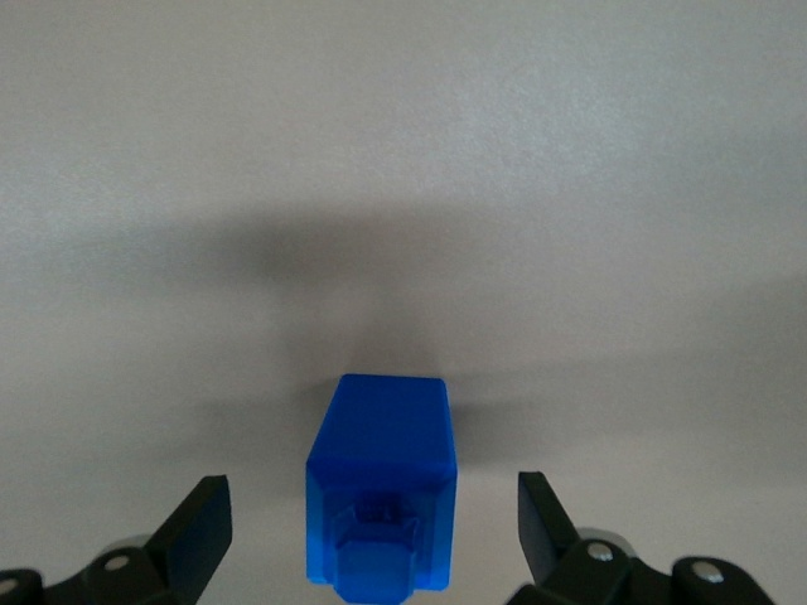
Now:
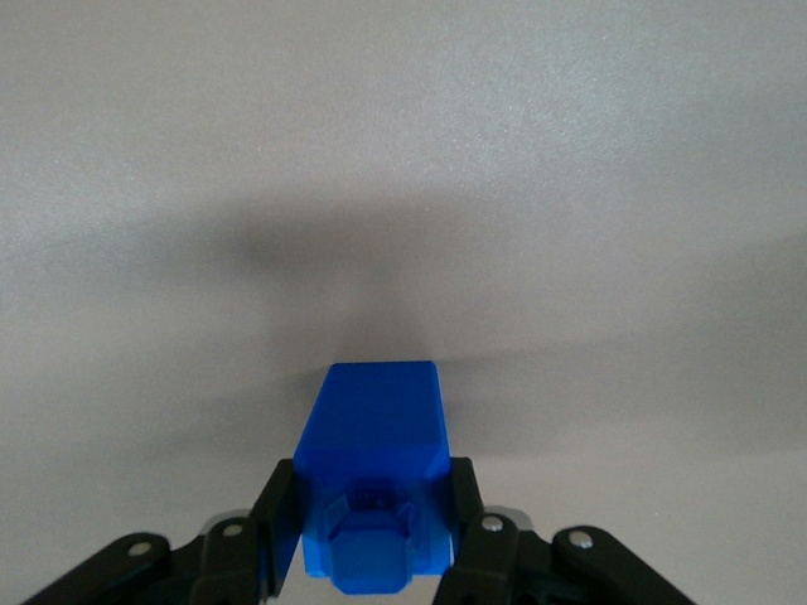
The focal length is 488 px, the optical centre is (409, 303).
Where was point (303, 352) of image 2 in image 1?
[317, 363]
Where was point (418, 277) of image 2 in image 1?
[434, 296]
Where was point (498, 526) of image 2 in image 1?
on the gripper
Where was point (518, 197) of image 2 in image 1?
[537, 224]
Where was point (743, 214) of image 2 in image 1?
[753, 252]
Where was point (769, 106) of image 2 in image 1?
[784, 150]
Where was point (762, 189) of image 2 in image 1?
[773, 229]
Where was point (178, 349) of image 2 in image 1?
[195, 353]
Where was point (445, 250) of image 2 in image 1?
[462, 271]
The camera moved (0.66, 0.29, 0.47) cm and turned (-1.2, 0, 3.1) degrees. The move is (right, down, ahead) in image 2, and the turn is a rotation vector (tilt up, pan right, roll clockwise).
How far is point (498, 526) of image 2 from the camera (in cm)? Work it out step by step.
Match in image 1: it moves with the camera, so can't triangulate
Depth by eye ≈ 10.5 cm
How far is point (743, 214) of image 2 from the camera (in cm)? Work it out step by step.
Match in image 1: (753, 252)
Lens distortion: small
Without the rotation = (753, 252) rotated by (1.2, 0, -3.1) degrees = (750, 223)
Disparity in y = 223 - 214 = 9 px, too small to triangulate
Depth by eye ≈ 19.0 cm
